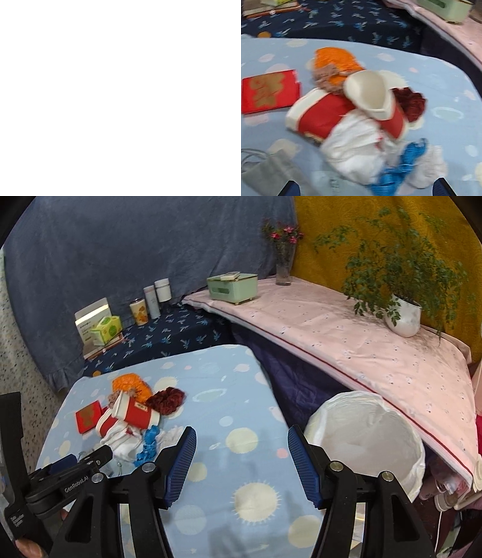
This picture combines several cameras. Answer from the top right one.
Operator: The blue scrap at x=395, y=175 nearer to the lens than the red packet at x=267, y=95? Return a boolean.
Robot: True
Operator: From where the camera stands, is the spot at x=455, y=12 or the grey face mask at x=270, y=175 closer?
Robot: The grey face mask at x=270, y=175.
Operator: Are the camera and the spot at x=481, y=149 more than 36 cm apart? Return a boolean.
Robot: False
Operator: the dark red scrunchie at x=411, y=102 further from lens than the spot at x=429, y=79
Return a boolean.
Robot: False
